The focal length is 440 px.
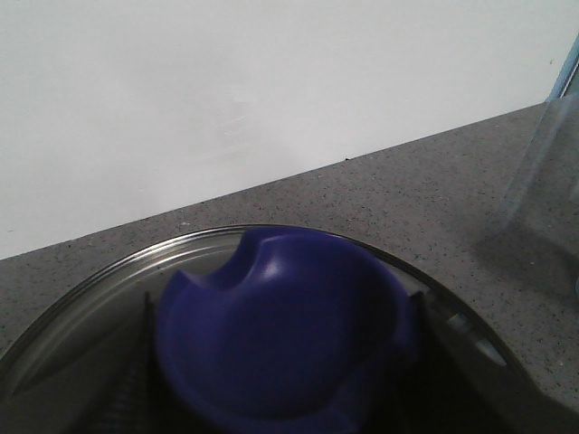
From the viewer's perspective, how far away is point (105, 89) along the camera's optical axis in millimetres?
320

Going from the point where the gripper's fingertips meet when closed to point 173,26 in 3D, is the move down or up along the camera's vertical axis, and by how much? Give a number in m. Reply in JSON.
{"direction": "up", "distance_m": 0.156}

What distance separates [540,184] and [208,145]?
365 mm

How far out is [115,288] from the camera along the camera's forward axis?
0.583 ft

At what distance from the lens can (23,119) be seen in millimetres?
304

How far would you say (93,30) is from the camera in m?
0.30

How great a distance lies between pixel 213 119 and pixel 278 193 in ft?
0.35

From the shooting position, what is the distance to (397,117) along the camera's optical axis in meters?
0.51

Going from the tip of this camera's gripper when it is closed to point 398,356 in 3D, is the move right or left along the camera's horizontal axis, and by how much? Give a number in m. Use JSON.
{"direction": "right", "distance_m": 0.024}

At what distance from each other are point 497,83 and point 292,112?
302 millimetres

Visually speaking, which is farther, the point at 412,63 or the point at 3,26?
the point at 412,63

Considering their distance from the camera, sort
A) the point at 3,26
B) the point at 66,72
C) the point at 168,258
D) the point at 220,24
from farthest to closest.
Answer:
the point at 220,24 → the point at 66,72 → the point at 3,26 → the point at 168,258

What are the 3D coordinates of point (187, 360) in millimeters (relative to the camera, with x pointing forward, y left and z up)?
(95, 22, -34)

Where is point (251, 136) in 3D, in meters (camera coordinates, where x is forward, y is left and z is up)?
(0.413, 0.036, 0.058)

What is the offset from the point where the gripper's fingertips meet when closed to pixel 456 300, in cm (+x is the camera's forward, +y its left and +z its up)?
(6.4, -6.7, -0.8)

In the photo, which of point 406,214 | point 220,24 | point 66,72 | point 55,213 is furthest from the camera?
point 406,214

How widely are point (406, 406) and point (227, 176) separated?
0.34m

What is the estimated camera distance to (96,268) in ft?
1.19

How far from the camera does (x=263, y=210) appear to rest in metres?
0.43

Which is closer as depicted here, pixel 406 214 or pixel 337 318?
pixel 337 318

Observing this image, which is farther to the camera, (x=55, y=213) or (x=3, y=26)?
(x=55, y=213)

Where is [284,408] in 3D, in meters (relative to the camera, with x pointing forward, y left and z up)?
(0.092, 0.001, -0.043)

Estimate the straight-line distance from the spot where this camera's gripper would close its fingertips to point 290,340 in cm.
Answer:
1.3

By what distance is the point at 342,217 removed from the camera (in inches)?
17.03

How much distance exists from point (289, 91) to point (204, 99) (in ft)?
0.27

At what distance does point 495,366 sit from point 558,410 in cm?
1.4

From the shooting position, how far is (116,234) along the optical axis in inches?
15.45
